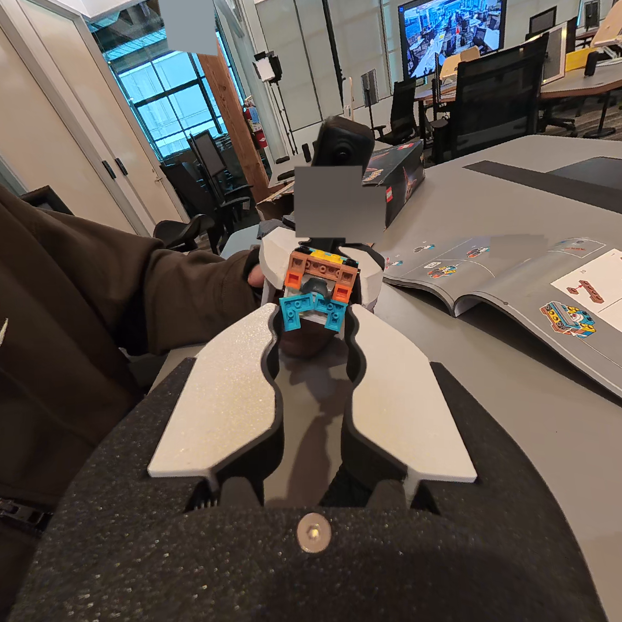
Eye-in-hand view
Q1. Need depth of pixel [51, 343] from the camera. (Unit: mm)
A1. I'd estimate 278 millimeters.

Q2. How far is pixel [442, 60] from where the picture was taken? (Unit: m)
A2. About 5.074 meters.

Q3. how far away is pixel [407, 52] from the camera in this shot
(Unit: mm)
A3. 5022 millimeters.

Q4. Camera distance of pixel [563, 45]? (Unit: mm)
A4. About 1895 millimeters from the camera.

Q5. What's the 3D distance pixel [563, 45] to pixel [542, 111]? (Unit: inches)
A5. The distance is about 72.5 inches.

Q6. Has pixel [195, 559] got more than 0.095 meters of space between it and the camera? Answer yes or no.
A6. no

